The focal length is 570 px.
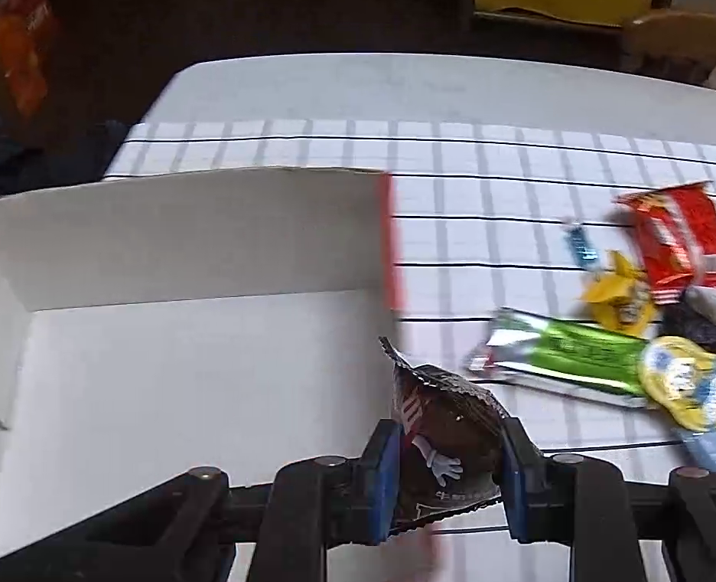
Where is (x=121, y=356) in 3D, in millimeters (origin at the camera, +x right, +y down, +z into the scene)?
(-160, 43, 361)

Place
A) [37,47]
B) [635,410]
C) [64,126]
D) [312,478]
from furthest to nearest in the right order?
[37,47] > [64,126] > [635,410] > [312,478]

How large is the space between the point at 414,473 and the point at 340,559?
17.9 centimetres

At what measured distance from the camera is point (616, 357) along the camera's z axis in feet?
1.085

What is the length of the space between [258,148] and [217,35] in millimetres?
1753

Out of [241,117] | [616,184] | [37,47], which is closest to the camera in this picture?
[616,184]

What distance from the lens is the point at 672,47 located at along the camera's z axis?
66.2 cm

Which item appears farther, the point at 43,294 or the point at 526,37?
the point at 526,37

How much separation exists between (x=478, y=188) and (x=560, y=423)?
8.11 inches

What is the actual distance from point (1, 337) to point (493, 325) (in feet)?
1.087

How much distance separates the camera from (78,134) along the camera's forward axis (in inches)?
64.96

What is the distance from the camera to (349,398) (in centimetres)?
34.0

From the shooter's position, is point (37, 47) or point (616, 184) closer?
point (616, 184)

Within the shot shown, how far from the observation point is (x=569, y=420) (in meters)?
0.328

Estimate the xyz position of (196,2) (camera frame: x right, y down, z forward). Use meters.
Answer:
(-0.728, -1.211, 2.164)

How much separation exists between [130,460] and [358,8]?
210.1cm

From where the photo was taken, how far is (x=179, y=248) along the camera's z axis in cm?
34.9

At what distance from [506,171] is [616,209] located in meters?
0.098

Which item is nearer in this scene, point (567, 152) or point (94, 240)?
point (94, 240)

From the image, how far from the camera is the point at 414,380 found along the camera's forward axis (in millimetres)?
149

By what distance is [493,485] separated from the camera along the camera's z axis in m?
0.129

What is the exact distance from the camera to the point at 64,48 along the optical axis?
2.013m

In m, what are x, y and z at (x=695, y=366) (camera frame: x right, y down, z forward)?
(0.210, 0.048, 0.313)
